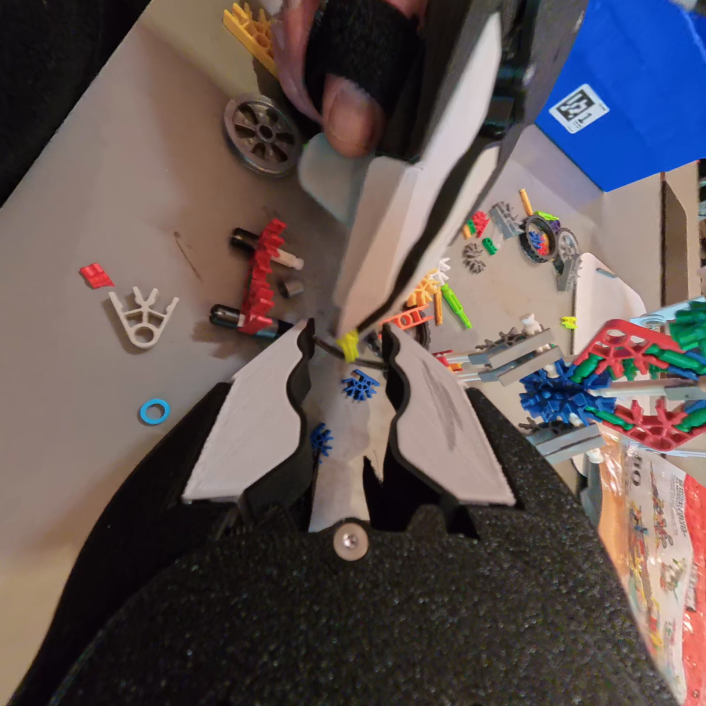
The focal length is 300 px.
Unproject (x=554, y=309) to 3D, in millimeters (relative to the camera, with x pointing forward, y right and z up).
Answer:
(275, 187, 40)

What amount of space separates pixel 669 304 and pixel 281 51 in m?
0.574

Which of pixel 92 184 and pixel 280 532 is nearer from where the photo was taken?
pixel 280 532

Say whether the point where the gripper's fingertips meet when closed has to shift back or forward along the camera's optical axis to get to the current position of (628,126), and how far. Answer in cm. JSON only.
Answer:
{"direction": "forward", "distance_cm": 12.2}

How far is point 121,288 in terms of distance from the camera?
118 mm

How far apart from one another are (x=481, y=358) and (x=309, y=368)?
0.087 m

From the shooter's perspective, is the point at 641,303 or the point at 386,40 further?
the point at 641,303

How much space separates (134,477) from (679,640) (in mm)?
550

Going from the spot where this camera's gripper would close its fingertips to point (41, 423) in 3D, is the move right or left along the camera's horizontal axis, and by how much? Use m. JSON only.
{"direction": "left", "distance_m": 0.109}

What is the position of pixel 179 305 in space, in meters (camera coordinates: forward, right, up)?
(0.127, -0.075, 0.020)

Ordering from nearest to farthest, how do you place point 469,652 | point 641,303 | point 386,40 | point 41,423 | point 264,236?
point 469,652, point 386,40, point 41,423, point 264,236, point 641,303

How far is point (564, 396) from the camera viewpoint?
0.136m

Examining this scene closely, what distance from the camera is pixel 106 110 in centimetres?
12.2

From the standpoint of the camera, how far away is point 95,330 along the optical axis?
0.113 meters

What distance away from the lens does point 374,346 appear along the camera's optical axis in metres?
0.166

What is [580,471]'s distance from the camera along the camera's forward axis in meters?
0.261

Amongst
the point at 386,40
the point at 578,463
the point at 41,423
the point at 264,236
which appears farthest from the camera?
the point at 578,463

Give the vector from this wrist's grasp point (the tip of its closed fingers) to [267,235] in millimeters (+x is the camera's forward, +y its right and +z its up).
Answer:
(-17, -40, 39)

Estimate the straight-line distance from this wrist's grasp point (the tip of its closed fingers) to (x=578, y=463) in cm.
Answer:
25.2

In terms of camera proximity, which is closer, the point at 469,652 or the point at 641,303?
the point at 469,652

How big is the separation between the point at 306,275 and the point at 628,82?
31.7cm

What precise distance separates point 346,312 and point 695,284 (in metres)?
0.703

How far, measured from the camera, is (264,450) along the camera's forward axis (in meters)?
0.072

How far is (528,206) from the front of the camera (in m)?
0.266

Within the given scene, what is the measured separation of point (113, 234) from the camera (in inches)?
4.68

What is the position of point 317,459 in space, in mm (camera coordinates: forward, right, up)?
(145, -17, -52)

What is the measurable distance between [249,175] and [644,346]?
0.187 m
